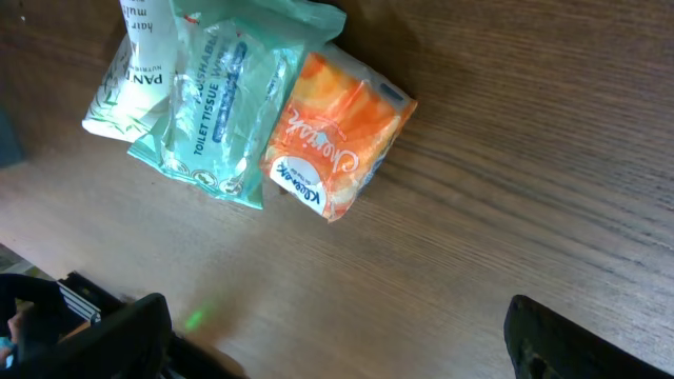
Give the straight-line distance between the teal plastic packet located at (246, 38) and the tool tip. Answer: 11.9 cm
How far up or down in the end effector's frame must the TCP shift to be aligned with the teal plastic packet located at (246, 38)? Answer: up by 6.9 cm
